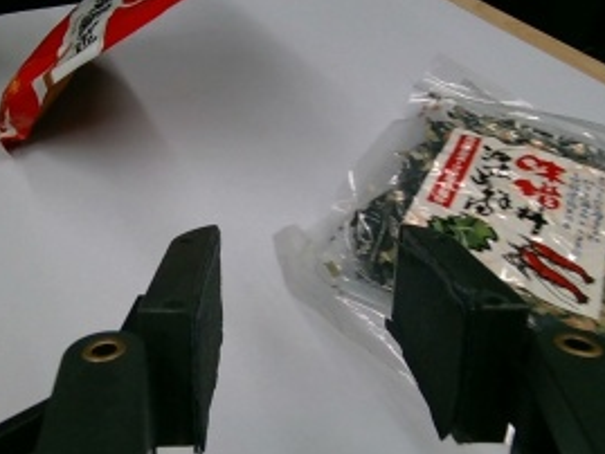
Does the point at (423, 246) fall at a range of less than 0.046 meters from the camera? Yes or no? No
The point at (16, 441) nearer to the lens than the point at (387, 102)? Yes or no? Yes
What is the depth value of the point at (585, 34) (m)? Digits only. 1.423
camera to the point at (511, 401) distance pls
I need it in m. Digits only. 0.077
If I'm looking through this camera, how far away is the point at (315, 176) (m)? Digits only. 0.310
